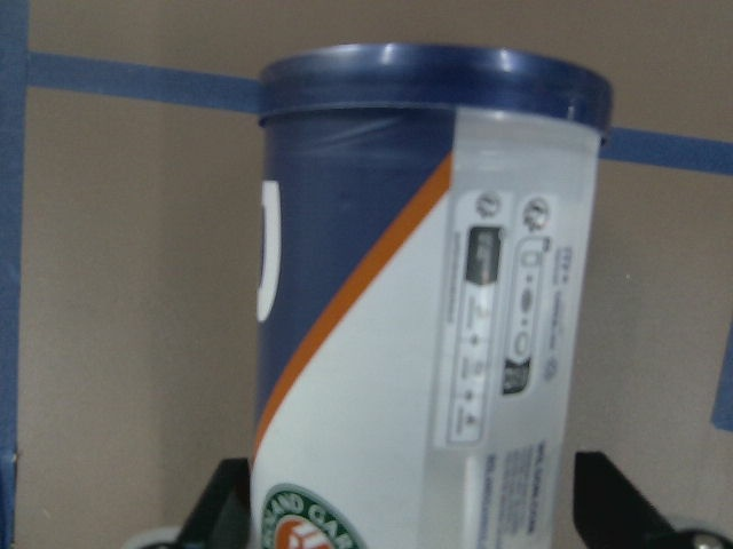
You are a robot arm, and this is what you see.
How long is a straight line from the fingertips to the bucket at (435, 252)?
0.09 m
